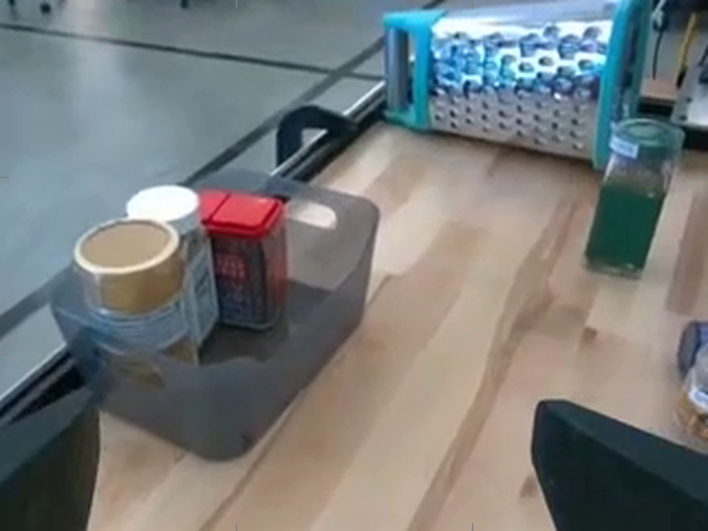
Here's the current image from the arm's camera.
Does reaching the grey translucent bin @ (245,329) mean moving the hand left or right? Left
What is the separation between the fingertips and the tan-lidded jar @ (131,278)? 26.1 cm
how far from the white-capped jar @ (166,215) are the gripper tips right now 29.1 cm
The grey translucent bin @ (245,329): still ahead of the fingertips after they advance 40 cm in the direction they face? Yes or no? No
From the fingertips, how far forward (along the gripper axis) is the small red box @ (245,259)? 30.4 cm
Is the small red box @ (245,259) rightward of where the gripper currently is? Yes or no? No
